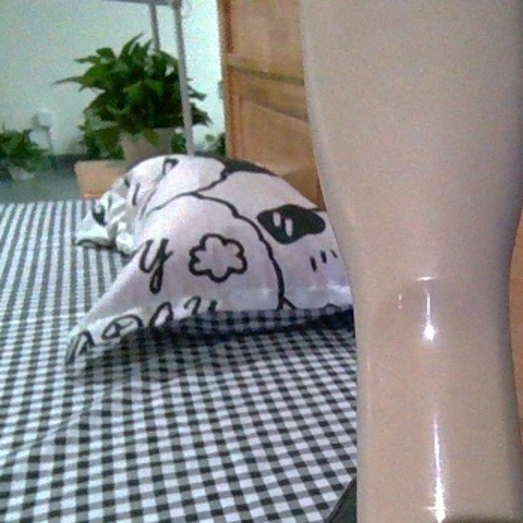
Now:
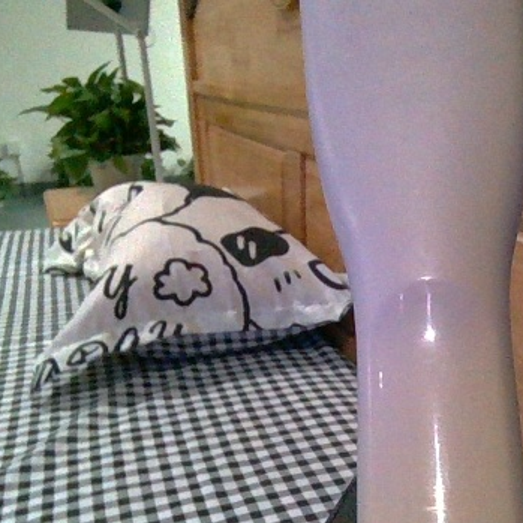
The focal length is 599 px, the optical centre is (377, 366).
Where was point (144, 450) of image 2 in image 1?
[177, 427]
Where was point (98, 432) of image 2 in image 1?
[131, 407]
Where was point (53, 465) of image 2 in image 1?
[87, 438]
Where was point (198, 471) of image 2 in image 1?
[231, 450]
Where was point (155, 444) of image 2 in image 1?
[188, 421]
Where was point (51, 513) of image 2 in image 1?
[86, 486]
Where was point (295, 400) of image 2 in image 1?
[329, 382]
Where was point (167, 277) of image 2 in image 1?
[202, 253]
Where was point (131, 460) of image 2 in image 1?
[164, 437]
